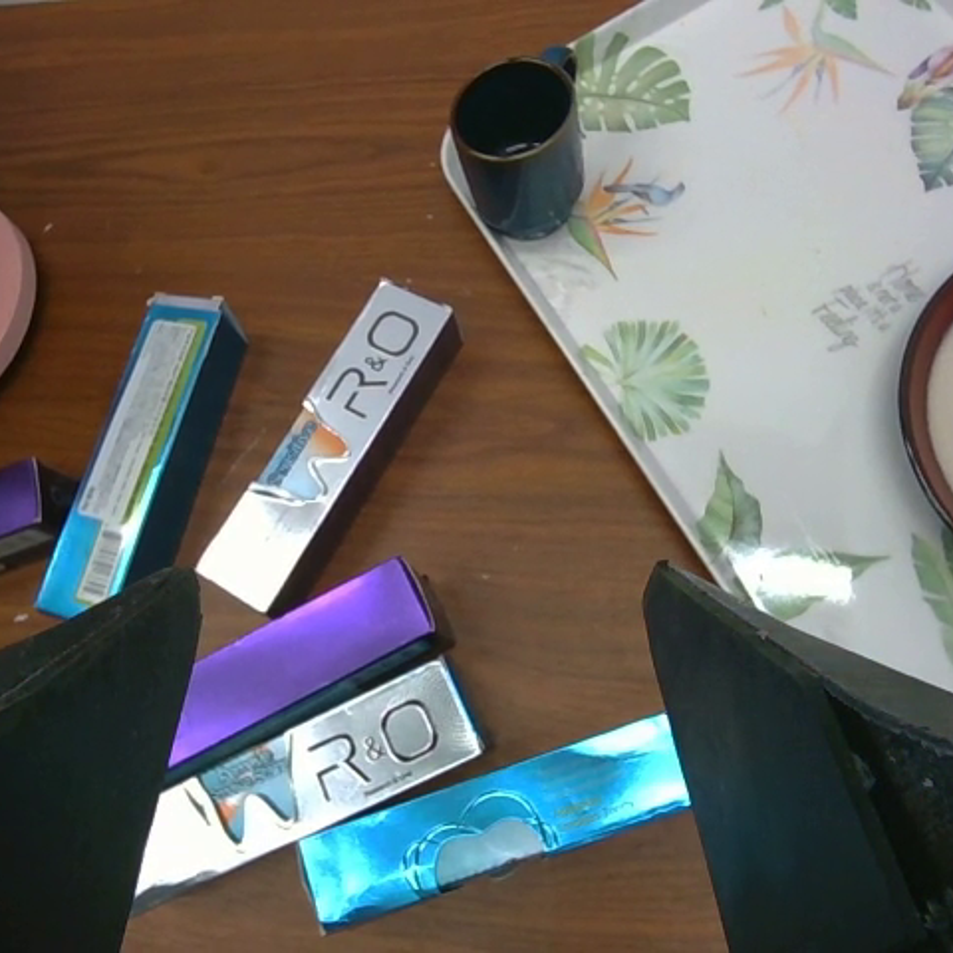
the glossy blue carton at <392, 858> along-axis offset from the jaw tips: 0.9cm
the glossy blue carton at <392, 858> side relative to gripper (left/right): Left
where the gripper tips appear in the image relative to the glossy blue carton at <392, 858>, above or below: Above
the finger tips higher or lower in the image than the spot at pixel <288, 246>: Lower
